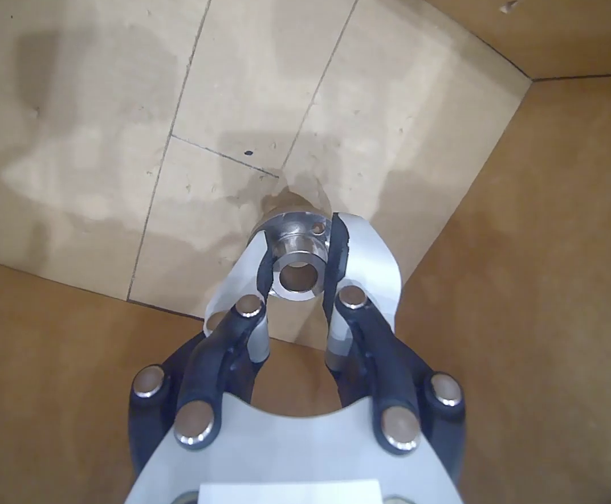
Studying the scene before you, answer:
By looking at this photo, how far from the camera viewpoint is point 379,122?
0.490ft

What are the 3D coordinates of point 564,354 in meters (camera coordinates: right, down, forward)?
(0.104, 0.042, 0.105)

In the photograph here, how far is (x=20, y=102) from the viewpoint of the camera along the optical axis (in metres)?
0.12

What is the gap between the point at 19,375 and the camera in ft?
0.39

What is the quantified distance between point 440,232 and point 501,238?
43 mm

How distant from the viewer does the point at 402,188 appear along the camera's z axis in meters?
0.17

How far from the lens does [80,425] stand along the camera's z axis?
11.6cm

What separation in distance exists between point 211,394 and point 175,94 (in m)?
0.14

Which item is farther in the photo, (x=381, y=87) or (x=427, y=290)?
(x=427, y=290)

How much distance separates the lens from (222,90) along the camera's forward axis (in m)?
0.13

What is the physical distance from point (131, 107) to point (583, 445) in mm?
241

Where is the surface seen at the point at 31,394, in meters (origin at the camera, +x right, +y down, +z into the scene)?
(-0.122, 0.064, 0.115)

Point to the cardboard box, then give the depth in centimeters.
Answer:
(92, 118), 13.1 centimeters

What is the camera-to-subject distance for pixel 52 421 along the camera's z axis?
112 mm

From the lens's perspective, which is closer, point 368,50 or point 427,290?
point 368,50

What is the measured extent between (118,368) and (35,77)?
154mm

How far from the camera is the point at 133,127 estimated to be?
0.14 meters

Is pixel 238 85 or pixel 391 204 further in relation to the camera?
pixel 391 204
